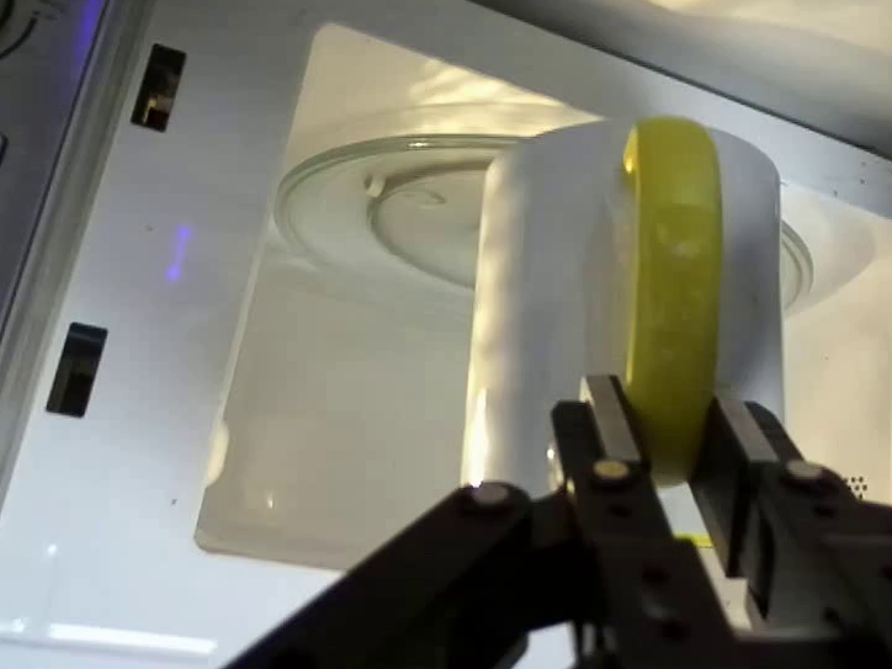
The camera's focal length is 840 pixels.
What gripper opening do I need for the yellow handle?
=> 16 mm
How far does the yellow handle lie from the point of view of this shot?
A: 285 mm
B: 162 mm
C: 500 mm
=> B
What's the physical length of the yellow handle?
A: 45 mm
B: 72 mm
C: 29 mm
D: 113 mm
=> B
